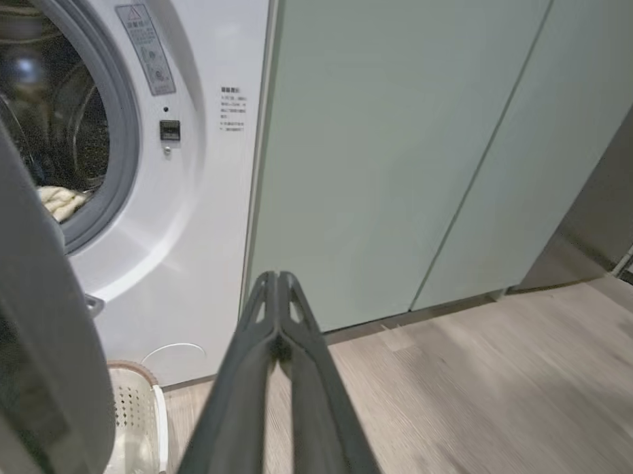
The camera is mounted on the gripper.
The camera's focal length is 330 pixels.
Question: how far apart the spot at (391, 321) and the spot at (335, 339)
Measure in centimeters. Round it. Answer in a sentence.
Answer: Taking depth into account, the spot at (391, 321) and the spot at (335, 339) are 19 cm apart.

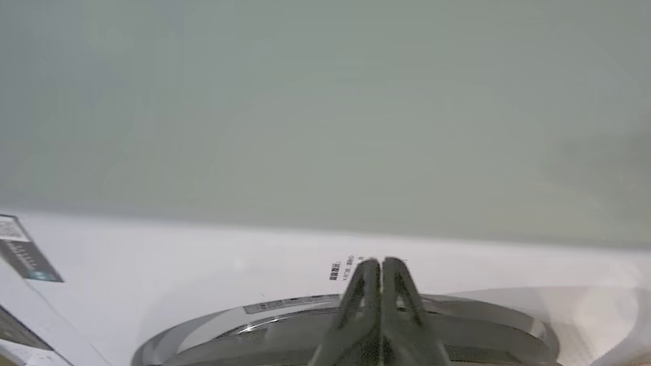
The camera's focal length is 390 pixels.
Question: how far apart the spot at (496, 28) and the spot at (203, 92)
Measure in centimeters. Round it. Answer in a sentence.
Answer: Taking depth into account, the spot at (496, 28) and the spot at (203, 92) are 10 cm apart.

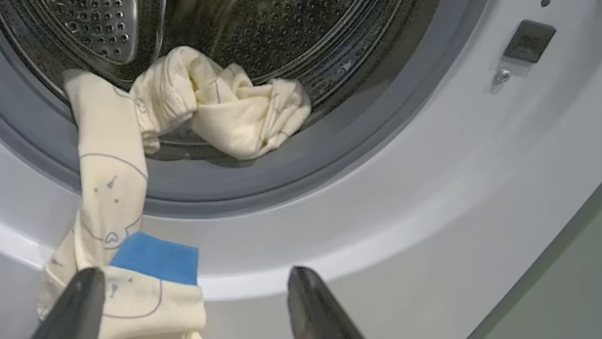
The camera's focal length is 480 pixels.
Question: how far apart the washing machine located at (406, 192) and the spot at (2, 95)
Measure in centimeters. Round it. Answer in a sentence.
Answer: Taking depth into account, the washing machine located at (406, 192) and the spot at (2, 95) are 29 cm apart.

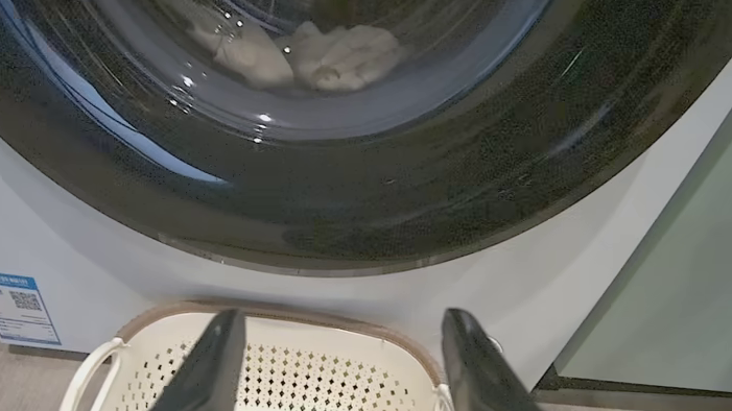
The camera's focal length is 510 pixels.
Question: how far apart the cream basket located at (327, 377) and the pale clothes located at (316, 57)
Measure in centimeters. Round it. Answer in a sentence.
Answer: Taking depth into account, the cream basket located at (327, 377) and the pale clothes located at (316, 57) are 30 cm apart.

